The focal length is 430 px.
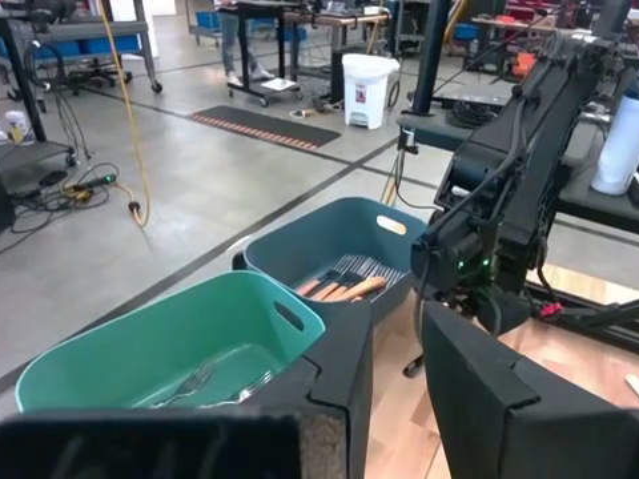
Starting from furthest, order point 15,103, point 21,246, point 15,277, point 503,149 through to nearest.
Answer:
point 15,103
point 21,246
point 15,277
point 503,149

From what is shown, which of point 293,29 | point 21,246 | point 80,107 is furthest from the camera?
point 293,29

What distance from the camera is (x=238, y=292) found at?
1.899 feet

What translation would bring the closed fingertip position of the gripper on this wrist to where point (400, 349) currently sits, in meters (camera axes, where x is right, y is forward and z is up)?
(0.098, 0.509, -0.139)

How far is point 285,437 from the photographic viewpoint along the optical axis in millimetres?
35

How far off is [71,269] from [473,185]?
87.69 inches

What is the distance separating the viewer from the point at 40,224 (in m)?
2.550

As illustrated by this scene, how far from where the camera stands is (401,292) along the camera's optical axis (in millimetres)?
671

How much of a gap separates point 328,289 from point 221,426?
68.7cm

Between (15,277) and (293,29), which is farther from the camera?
(293,29)

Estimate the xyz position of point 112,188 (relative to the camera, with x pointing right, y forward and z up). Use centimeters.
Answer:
(-133.7, 293.4, 33.3)

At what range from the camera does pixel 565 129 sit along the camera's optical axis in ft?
1.806

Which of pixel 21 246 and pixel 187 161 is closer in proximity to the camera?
pixel 21 246

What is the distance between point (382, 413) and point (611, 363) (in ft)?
1.163

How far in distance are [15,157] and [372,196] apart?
235.2cm

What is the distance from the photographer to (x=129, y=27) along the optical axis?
14.995ft

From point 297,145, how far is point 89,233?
1779mm

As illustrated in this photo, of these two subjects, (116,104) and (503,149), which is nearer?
(503,149)

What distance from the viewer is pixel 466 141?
1.553 feet

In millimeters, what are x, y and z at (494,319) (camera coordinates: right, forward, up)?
(213, 504, -98)

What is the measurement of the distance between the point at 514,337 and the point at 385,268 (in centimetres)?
24.2

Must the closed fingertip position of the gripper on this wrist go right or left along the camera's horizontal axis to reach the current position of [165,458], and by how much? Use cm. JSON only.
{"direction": "left", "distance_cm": 3.3}

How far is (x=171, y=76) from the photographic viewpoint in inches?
215.58

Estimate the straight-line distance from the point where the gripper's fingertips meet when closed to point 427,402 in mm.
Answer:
484

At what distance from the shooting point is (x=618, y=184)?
0.900 metres

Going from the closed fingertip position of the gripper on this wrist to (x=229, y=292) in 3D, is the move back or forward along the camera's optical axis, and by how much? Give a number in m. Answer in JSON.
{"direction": "forward", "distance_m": 0.466}

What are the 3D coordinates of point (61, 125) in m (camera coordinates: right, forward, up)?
(-2.035, 3.614, 0.905)
